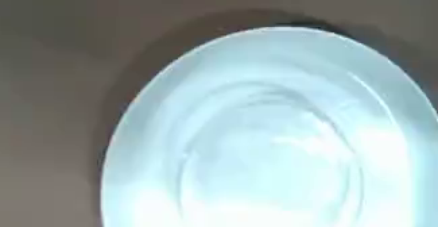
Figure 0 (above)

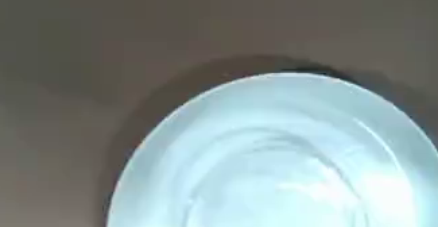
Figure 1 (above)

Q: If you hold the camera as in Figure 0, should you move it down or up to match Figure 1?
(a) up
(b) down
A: a
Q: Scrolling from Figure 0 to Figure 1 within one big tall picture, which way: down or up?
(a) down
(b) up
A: b
